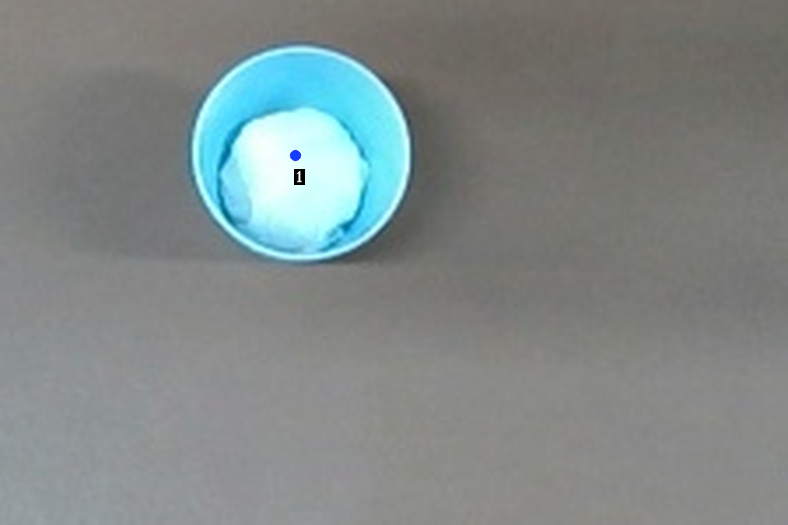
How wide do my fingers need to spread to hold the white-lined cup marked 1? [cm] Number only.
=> 8.1
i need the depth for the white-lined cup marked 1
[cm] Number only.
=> 52.8
